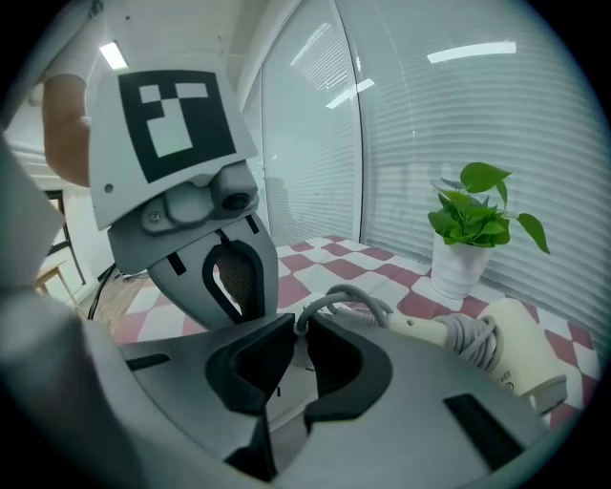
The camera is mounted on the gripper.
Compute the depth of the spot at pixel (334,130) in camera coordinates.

About 48.3 cm.

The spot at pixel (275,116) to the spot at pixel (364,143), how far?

About 88.2 cm.

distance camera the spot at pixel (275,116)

About 87.3 cm.

